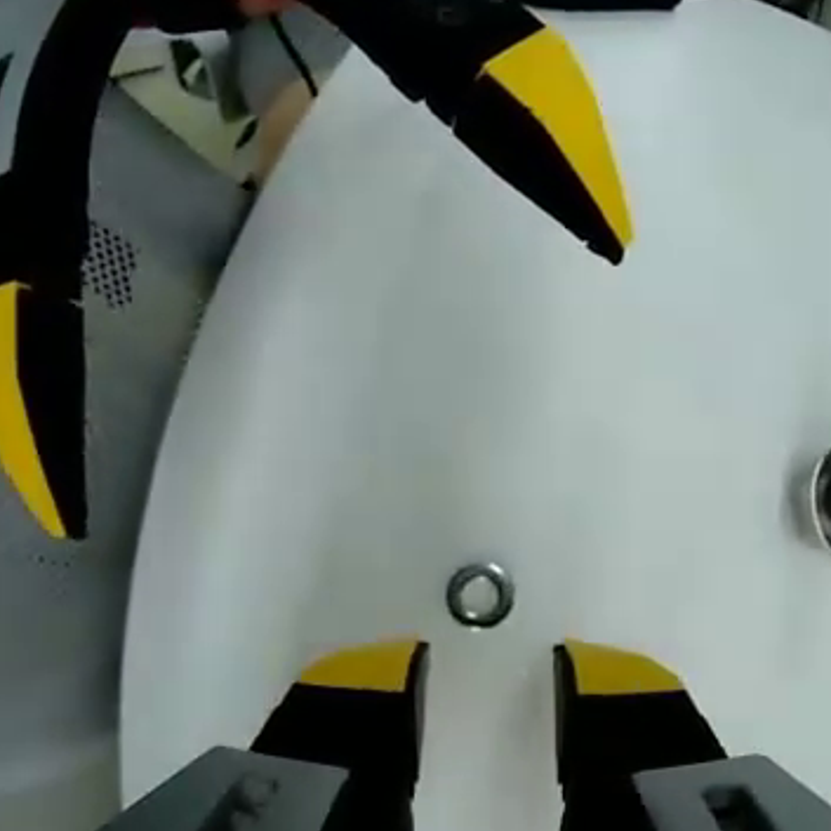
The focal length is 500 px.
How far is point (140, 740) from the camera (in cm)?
12.8
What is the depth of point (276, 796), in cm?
5.2
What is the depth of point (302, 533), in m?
0.146
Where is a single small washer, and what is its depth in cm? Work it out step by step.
Location: (476, 596)
Endpoints: (446, 595), (514, 595)
Span in pixels = 514 - 446 = 68 px
Physical span: about 2.0 cm
Depth = focal length * physical span / span in pixels = 500 * 2.0 / 68 = 14.7 cm
